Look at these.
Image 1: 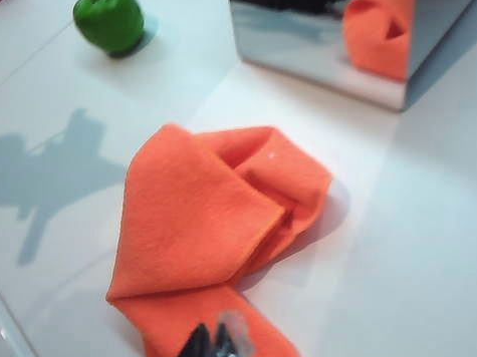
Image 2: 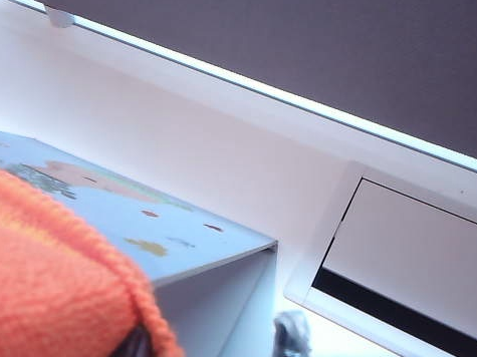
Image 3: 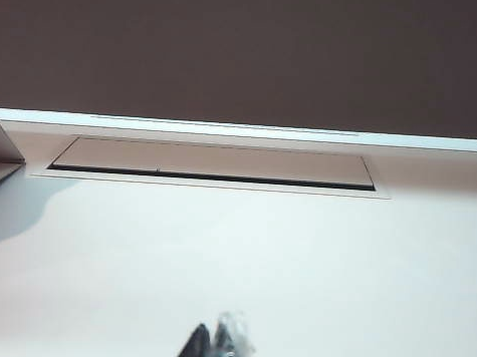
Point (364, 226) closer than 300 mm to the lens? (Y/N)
N
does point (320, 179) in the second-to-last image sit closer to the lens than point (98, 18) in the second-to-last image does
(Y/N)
Y
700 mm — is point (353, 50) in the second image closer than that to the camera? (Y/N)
Y
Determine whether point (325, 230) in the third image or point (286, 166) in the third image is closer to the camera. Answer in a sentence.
Between point (325, 230) in the third image and point (286, 166) in the third image, the one closer to the camera is point (325, 230) in the third image.
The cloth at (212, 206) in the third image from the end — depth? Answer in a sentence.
The estimated depth of the cloth at (212, 206) in the third image from the end from the camera is 355 mm.
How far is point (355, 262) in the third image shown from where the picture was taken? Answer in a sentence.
The estimated depth of point (355, 262) in the third image shown from the camera is 396 mm.
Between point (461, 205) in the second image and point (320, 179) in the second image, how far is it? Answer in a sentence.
As the crow flies, point (320, 179) in the second image to point (461, 205) in the second image is 98 mm.
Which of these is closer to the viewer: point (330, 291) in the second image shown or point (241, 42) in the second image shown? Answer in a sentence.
For point (330, 291) in the second image shown versus point (241, 42) in the second image shown, closer to the camera is point (330, 291) in the second image shown.
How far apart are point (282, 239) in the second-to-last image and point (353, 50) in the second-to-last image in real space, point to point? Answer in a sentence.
The distance of point (282, 239) in the second-to-last image from point (353, 50) in the second-to-last image is about 132 mm.
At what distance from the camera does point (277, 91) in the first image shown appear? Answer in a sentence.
The image puts point (277, 91) in the first image shown at a depth of 462 mm.
